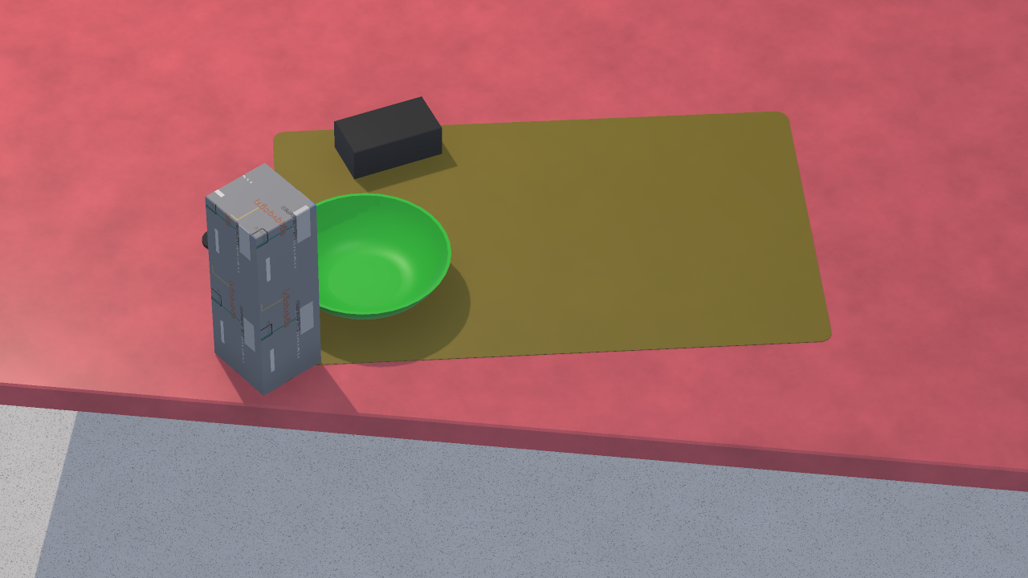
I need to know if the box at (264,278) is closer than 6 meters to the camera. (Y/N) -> Y
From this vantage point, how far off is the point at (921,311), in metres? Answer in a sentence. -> Along the camera's viewing axis, the point at (921,311) is 3.26 meters out.
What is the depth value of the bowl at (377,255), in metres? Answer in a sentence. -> The camera is separated from the bowl at (377,255) by 3.29 meters.
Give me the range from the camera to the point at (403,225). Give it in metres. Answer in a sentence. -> From the look of it, the point at (403,225) is 3.30 meters from the camera.
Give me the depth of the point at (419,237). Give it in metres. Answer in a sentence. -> Looking through the camera, the point at (419,237) is about 3.29 meters away.
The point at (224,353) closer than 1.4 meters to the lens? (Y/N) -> N
